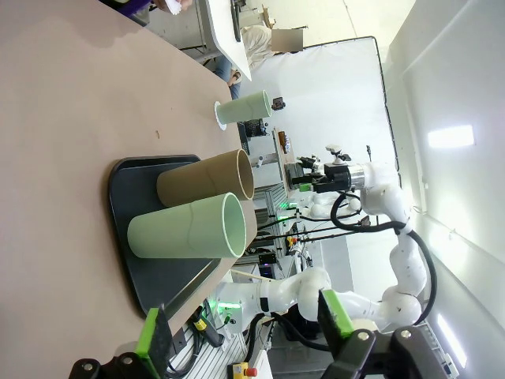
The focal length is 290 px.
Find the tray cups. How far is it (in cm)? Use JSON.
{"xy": [190, 229], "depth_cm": 34.7}
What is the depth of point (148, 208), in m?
0.450
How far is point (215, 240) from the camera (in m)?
0.338
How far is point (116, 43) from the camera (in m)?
0.404
